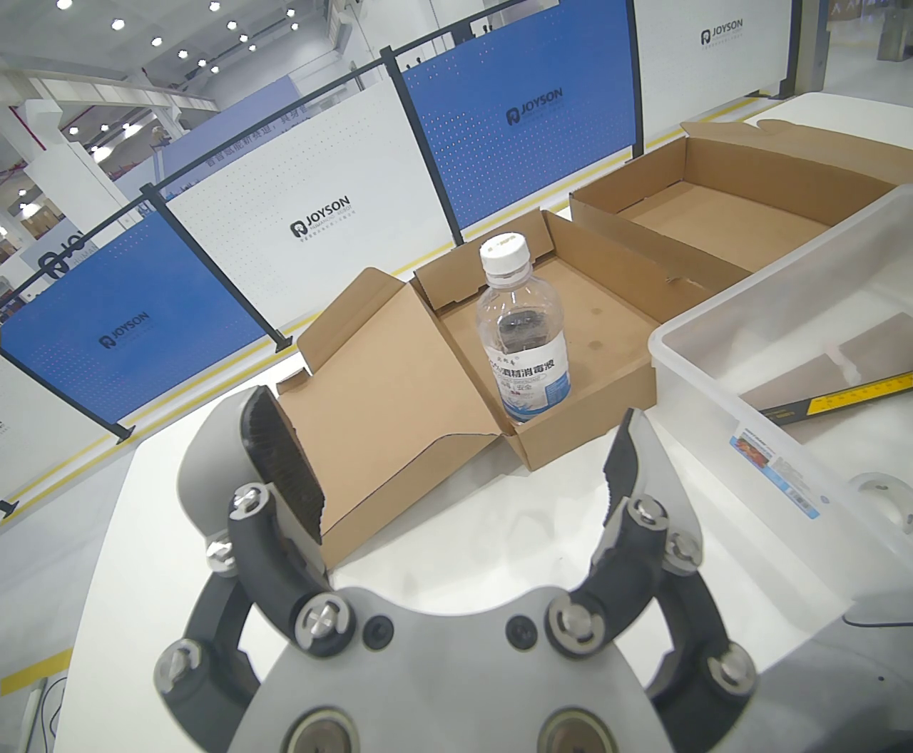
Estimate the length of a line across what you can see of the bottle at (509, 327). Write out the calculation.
Real size ≈ 6.2 cm
Opposite edges: (480, 338), (563, 310)
Size in the image = √((563 − 480)² + (338 − 310)²) = 88 px
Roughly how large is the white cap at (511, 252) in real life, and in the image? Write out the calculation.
Real size ≈ 3.0 cm
Opposite edges: (482, 260), (528, 248)
Size in the image = √((528 − 482)² + (260 − 248)²) = 48 px
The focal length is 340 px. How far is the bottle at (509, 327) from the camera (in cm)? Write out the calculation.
Depth = focal length × real size / size in the image = 340 × 6.2 / 88 = 24.0 cm
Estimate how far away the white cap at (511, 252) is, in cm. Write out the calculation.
Depth = focal length × real size / size in the image = 340 × 3.0 / 48 = 21.2 cm
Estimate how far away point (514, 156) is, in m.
2.217
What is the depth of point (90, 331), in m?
2.086
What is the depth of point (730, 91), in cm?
228.3
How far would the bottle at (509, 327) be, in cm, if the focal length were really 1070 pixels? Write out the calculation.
Depth = focal length × real size / size in the image = 1070 × 6.2 / 88 = 75.4 cm
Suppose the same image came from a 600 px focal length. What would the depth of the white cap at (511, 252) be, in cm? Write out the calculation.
Depth = focal length × real size / size in the image = 600 × 3.0 / 48 = 37.5 cm
